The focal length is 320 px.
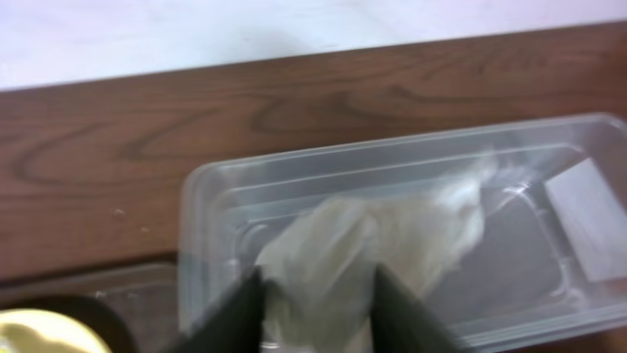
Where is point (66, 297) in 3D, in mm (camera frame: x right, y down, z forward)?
(-201, 101, 259)

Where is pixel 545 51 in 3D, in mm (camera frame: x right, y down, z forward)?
(309, -163, 414)

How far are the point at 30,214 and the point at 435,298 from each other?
1.221 feet

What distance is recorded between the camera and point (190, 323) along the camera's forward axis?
253mm

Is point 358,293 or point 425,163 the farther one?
point 425,163

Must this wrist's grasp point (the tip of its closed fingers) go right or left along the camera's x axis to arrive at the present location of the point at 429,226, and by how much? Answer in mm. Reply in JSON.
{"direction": "right", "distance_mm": 108}

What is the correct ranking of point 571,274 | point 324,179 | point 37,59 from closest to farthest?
point 324,179 → point 571,274 → point 37,59

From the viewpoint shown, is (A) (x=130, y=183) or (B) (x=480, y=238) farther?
(A) (x=130, y=183)

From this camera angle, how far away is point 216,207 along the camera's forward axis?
221 mm

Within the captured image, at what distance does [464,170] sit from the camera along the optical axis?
297mm

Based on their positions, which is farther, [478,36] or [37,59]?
[478,36]

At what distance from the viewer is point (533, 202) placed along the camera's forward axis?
301 mm

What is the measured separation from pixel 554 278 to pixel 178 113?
15.68 inches

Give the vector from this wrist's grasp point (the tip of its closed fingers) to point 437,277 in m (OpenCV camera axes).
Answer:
(0.109, 0.054, 0.178)

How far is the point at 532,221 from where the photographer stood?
0.296 meters

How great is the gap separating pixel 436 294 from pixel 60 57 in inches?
17.12

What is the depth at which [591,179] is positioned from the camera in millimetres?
250

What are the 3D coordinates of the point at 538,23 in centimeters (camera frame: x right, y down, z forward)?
(30.7, -20.5, 42.4)

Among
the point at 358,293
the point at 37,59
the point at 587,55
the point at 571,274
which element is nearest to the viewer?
the point at 358,293

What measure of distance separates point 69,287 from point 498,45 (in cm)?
54.4

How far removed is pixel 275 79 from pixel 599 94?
1.286 feet

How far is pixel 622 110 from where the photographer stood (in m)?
0.372

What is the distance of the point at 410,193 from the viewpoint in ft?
0.979

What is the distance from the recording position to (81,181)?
30.9cm

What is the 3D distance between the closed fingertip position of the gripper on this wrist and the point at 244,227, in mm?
202

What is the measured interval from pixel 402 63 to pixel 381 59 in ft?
0.085

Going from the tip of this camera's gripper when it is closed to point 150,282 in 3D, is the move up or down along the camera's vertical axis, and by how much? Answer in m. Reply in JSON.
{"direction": "down", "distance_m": 0.056}
